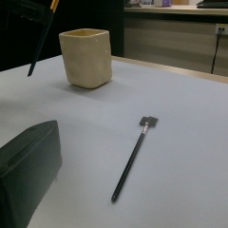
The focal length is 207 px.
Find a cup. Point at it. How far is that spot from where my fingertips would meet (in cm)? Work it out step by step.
Where the fingertips would meet: at (157, 125), depth: about 11.2 cm
Cup: at (85, 56), depth: about 40.1 cm
Forward = object depth - fingertip depth = 40.1 - 11.2 = 28.9 cm
Right of the fingertips: about -11.8 cm
Down from the fingertips: about -11.8 cm
Straight-line distance = sqrt(forward^2 + right^2 + down^2) = sqrt(28.9^2 + (-11.8)^2 + (-11.8)^2) = 33.4 cm
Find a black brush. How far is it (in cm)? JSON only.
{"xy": [132, 157], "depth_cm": 25.5}
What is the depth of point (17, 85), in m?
0.473
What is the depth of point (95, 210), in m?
0.198
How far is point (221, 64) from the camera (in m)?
1.492
